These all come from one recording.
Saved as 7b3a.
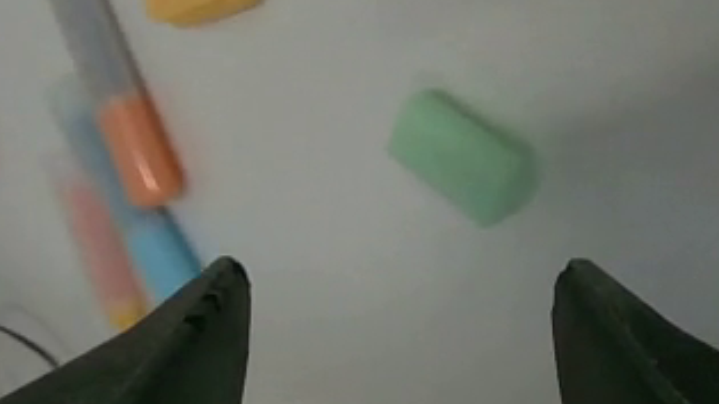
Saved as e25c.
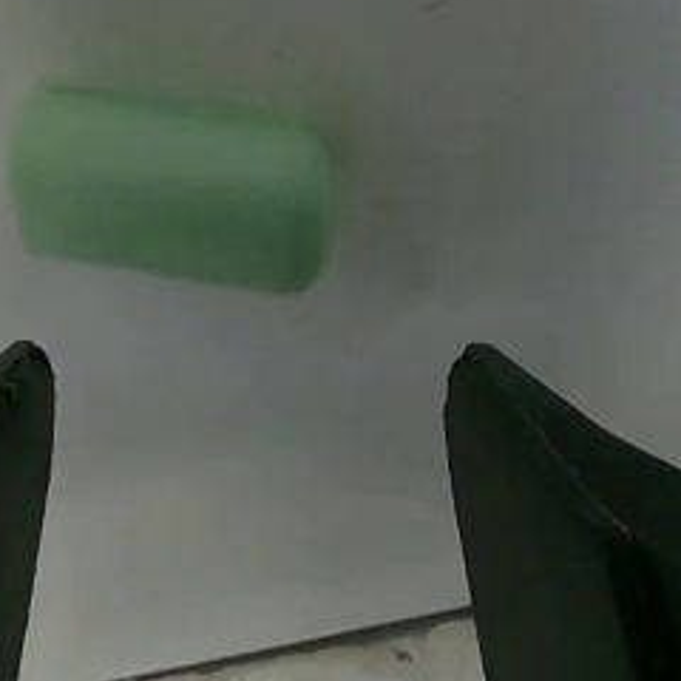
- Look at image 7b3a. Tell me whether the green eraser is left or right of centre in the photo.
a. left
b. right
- b. right
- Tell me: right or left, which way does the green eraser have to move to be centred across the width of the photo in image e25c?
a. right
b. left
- a. right
